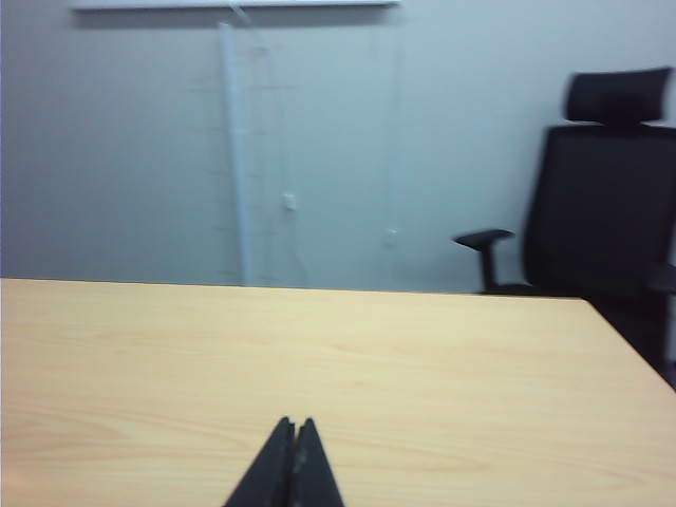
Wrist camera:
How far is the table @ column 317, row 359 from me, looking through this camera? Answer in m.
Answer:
0.54 metres
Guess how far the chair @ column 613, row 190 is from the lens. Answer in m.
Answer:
1.44 metres
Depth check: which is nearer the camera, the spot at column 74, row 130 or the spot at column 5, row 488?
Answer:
the spot at column 5, row 488
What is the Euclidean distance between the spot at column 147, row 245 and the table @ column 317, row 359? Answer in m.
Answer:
1.72 metres
